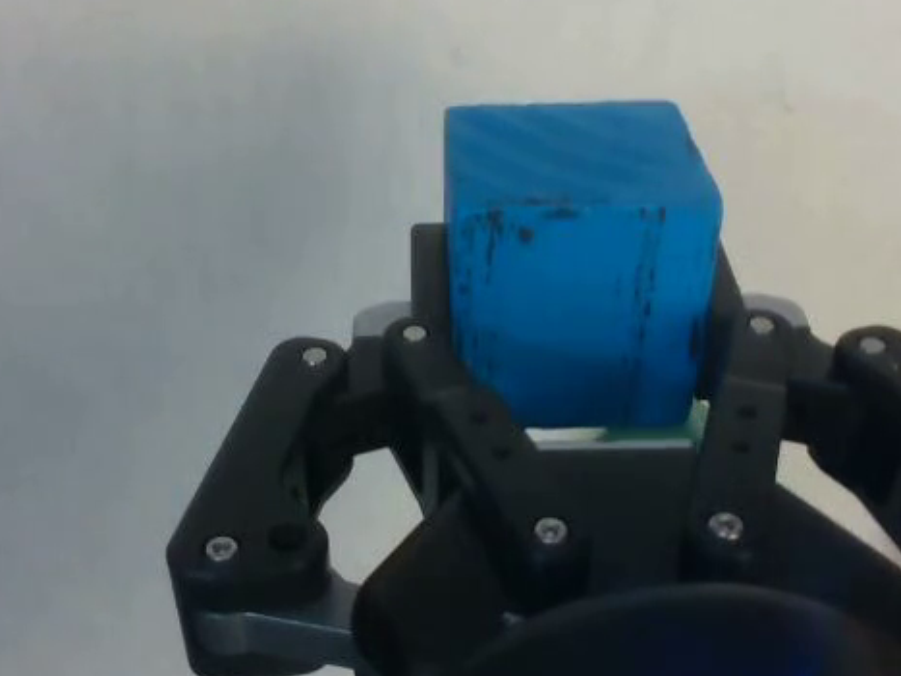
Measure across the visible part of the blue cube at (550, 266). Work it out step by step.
Physical size: about 4.1 cm
Edge pixels: (450, 266), (714, 266)
Size in pixels = 714 - 450 = 264 px
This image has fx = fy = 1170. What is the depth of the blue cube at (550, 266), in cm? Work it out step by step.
Distance = focal length * physical size / size in pixels = 1170 * 4.1 / 264 = 18.2 cm
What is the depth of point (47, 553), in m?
0.46
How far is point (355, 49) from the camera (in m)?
0.36
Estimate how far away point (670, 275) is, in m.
0.18
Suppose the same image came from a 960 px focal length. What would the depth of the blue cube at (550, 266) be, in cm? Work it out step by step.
Distance = focal length * physical size / size in pixels = 960 * 4.1 / 264 = 14.9 cm
